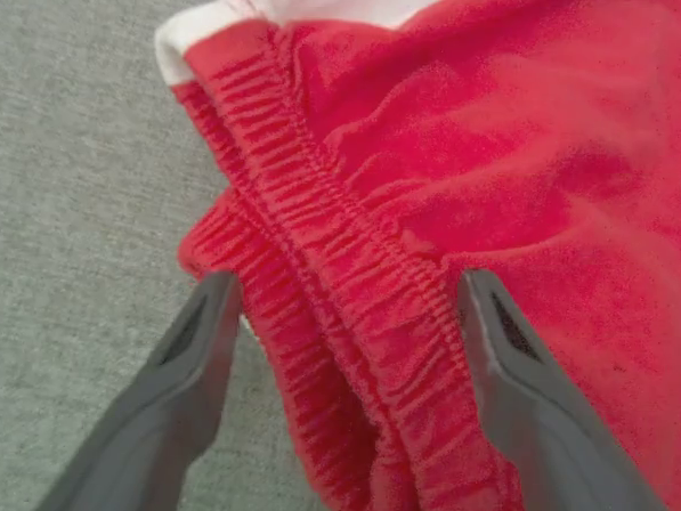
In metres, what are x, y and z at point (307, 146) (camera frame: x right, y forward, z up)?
(-0.007, 0.118, 0.023)

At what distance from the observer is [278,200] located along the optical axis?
0.113 metres

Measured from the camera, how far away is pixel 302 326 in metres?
0.113

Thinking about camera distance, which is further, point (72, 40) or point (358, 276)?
point (72, 40)

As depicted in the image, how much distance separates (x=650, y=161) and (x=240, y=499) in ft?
0.452

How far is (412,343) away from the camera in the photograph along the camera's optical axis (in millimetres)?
105

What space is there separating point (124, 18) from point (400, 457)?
0.414ft

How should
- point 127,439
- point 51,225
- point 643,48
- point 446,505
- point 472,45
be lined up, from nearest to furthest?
point 127,439, point 446,505, point 51,225, point 472,45, point 643,48

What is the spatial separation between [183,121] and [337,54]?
0.041 m

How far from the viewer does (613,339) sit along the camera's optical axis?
0.410 ft

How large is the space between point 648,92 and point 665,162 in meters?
0.023

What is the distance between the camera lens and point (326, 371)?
11.3 centimetres

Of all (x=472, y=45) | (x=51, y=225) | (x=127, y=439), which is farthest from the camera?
(x=472, y=45)

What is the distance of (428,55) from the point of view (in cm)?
14.1

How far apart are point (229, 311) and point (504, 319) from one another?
0.043m

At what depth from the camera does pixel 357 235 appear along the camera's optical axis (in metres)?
0.112

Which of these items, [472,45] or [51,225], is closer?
[51,225]

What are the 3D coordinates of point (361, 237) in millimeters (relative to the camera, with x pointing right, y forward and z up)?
(4, 112, 4)

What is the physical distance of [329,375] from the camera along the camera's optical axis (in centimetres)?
11.3

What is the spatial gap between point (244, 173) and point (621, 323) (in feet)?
0.297

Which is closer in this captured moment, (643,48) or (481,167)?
(481,167)

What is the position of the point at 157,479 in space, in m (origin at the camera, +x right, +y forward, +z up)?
(-0.022, 0.070, -0.026)

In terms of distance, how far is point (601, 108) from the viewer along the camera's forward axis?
151mm
